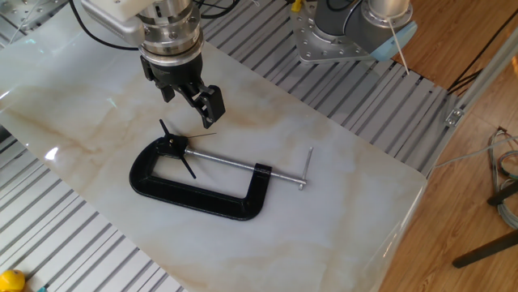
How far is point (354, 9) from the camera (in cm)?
89.1
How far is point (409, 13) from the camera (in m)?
0.821
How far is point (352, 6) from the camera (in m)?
0.894
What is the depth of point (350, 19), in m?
0.901
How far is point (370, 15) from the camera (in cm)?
83.5
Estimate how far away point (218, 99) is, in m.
0.559
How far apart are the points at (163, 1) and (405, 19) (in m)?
0.601
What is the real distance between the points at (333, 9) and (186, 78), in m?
0.545
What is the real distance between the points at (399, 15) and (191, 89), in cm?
51.6
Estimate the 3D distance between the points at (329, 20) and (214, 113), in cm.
53.4
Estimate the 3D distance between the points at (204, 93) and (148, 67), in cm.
12.1
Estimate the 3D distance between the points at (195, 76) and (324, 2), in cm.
53.4
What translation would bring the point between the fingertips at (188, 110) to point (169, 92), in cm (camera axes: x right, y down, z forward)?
-3.3, -3.2, -0.1
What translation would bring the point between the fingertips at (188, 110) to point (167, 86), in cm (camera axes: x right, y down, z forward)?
-3.4, -4.0, -1.6
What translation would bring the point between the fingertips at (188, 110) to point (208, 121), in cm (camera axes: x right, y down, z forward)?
3.9, 2.1, -3.8
